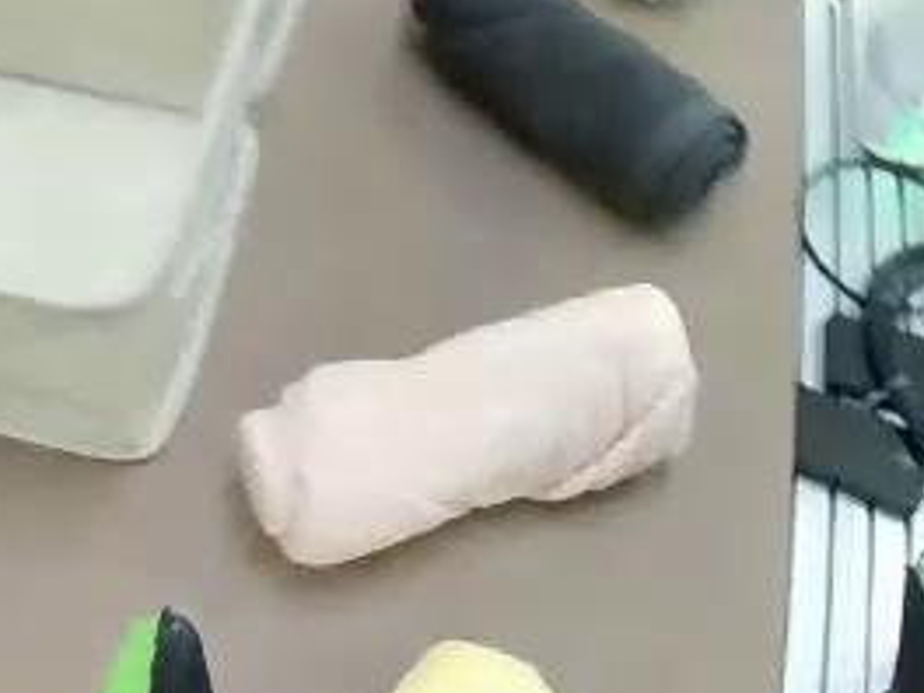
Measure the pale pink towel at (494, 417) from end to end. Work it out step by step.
Actual span ≈ 21.3 cm
Edges: (246, 488), (691, 362)
Apparent span = √((691 − 246)² + (488 − 362)²) = 462 px
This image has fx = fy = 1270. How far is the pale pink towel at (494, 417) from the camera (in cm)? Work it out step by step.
Depth = focal length × actual span / apparent span = 1270 × 21.3 / 462 = 58.6 cm
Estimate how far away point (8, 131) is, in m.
0.68
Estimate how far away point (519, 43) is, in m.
0.70
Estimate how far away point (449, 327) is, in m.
0.66
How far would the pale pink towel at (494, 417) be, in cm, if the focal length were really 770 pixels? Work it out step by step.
Depth = focal length × actual span / apparent span = 770 × 21.3 / 462 = 35.5 cm
